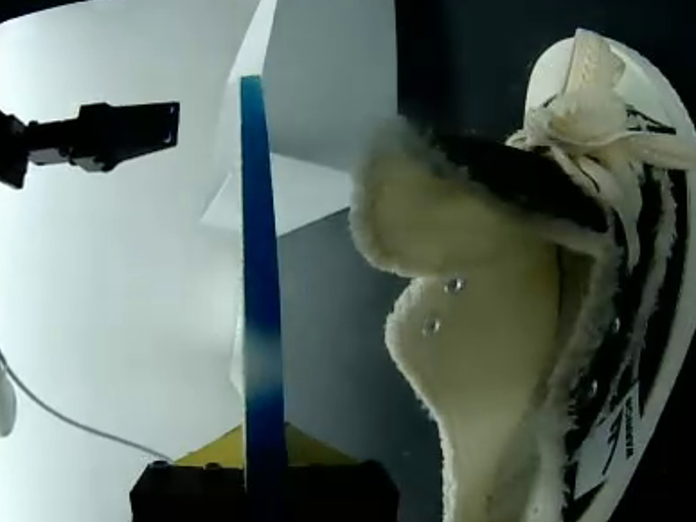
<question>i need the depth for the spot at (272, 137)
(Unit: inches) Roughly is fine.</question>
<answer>Estimated at 12 inches.</answer>
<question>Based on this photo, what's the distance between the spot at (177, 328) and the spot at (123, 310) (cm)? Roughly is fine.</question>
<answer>Straight line: 24 centimeters.</answer>
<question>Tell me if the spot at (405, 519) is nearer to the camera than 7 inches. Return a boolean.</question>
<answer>False</answer>
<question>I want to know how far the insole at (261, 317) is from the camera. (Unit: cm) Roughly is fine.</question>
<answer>Somewhere near 8 centimeters.</answer>
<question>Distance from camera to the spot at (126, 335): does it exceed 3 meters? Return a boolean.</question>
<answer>False</answer>
